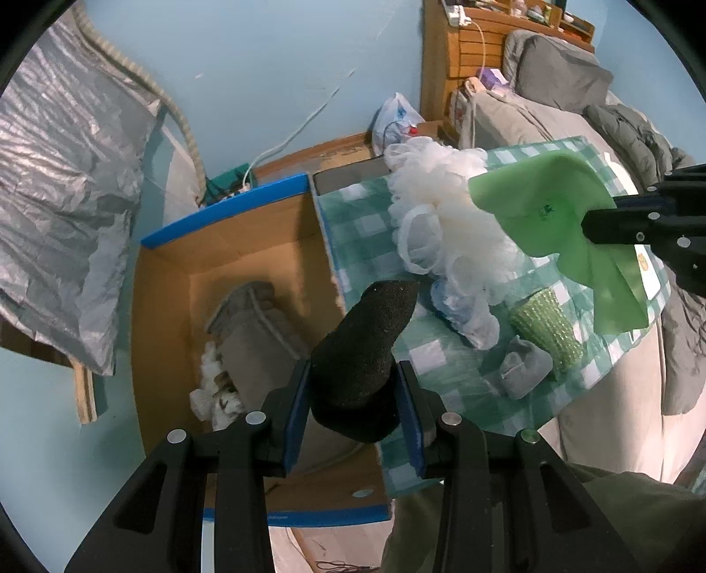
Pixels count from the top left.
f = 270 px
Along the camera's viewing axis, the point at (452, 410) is 25 cm out.
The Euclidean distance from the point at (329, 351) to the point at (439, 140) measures 123 cm.
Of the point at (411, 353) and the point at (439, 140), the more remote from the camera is the point at (439, 140).
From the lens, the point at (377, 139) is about 112 cm away.
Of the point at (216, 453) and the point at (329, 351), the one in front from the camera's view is the point at (216, 453).
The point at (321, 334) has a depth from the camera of 29 cm.
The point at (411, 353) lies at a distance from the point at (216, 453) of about 24 cm.
